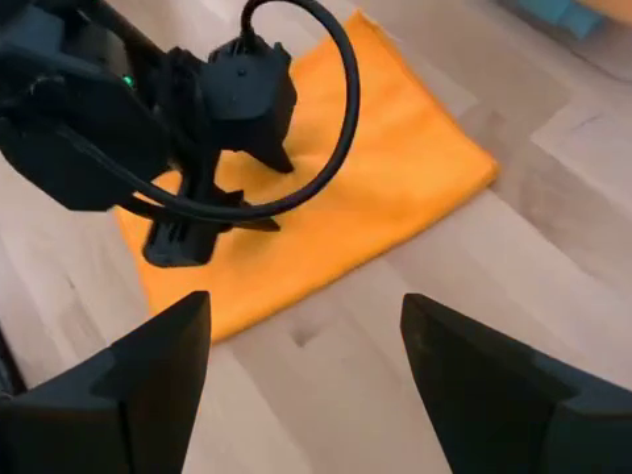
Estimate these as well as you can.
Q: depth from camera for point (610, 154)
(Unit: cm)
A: roughly 32.0 centimetres
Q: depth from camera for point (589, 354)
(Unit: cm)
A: roughly 29.3 centimetres
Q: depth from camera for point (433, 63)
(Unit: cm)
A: roughly 36.6 centimetres
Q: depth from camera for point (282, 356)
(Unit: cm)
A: roughly 33.5 centimetres
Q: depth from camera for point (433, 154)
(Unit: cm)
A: roughly 34.3 centimetres
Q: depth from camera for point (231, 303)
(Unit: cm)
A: roughly 34.7 centimetres
